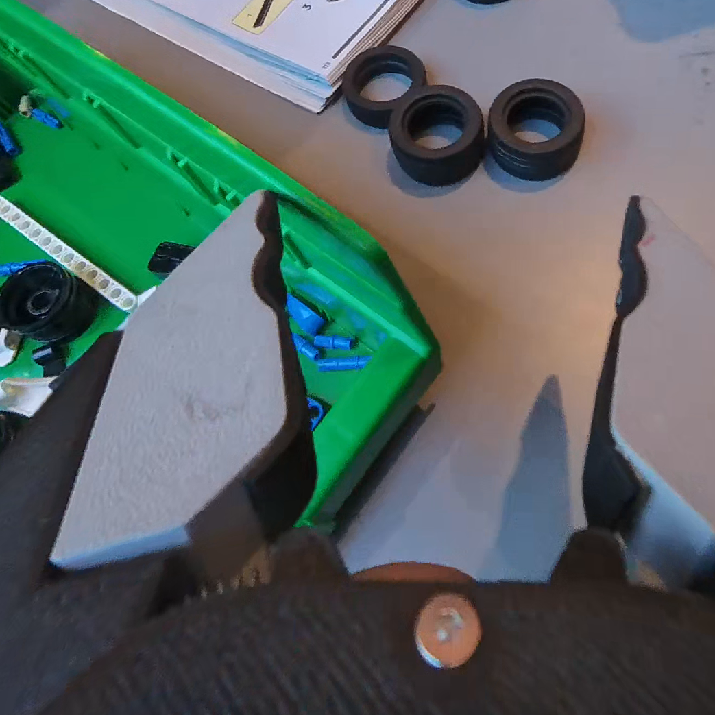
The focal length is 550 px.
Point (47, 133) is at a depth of 30 cm.
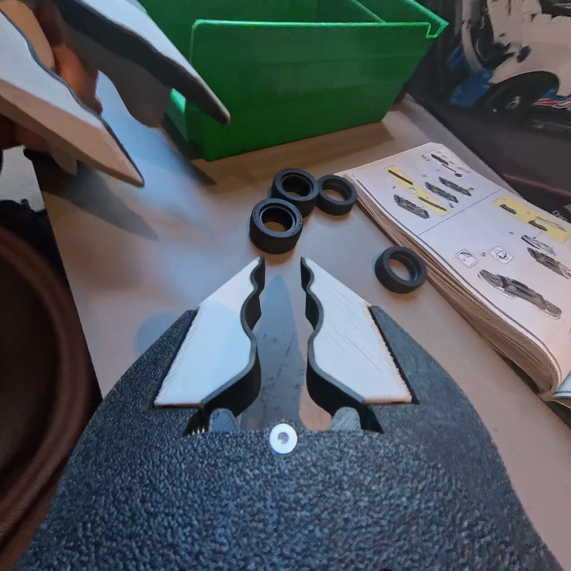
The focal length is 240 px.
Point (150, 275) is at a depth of 17 cm.
